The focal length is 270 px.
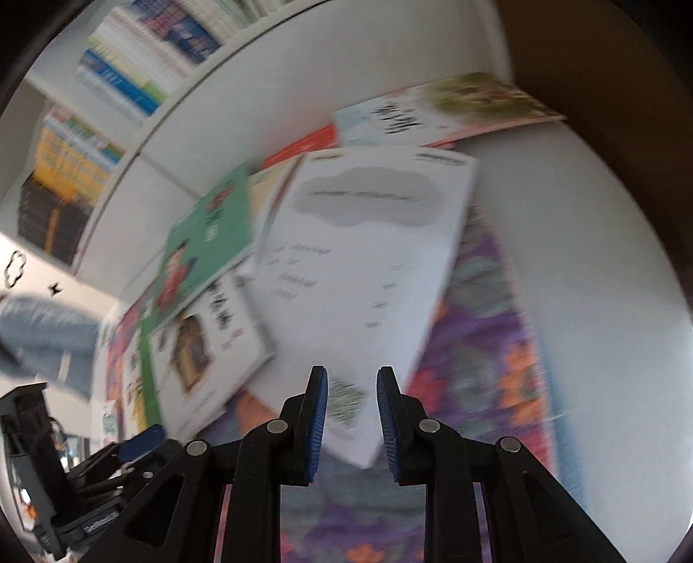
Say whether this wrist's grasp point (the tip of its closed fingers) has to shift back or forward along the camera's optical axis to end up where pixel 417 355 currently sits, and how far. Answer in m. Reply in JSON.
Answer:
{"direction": "forward", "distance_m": 0.034}

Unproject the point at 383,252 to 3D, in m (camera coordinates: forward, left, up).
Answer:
(0.188, -0.025, 0.039)

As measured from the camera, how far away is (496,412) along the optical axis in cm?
13.2

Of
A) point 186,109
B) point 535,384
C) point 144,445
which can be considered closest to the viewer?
point 535,384

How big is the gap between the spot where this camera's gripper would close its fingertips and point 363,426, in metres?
0.055

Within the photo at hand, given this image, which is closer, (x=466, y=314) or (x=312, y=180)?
(x=466, y=314)

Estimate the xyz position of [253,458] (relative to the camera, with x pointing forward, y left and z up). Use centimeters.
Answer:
(6.1, 2.6, -4.1)

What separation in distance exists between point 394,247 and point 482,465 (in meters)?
0.152

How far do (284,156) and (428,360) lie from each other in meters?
0.320

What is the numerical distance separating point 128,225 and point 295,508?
0.530 metres

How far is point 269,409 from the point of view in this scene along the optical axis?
0.629 feet

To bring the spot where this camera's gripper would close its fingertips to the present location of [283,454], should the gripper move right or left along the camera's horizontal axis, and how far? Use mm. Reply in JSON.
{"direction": "left", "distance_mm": 20}

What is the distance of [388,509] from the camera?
137 millimetres

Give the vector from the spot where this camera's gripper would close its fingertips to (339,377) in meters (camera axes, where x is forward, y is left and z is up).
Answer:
(0.046, 0.007, -0.011)

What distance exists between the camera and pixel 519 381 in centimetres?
13.3

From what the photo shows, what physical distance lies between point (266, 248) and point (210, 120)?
0.718ft

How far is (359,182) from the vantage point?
8.53 inches

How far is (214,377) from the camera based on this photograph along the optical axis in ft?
0.690

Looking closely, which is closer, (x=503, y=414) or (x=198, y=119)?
(x=503, y=414)

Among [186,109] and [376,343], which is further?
[186,109]

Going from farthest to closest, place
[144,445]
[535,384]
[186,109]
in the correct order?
[186,109] → [144,445] → [535,384]

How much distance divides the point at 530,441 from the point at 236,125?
439 mm

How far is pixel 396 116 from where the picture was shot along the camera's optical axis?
24.8 cm

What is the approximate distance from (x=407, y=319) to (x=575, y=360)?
0.395ft

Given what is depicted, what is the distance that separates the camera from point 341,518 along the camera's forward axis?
143 millimetres

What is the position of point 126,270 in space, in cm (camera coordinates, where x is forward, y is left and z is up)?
(46.7, 52.6, 8.6)

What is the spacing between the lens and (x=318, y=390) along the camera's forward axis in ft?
0.327
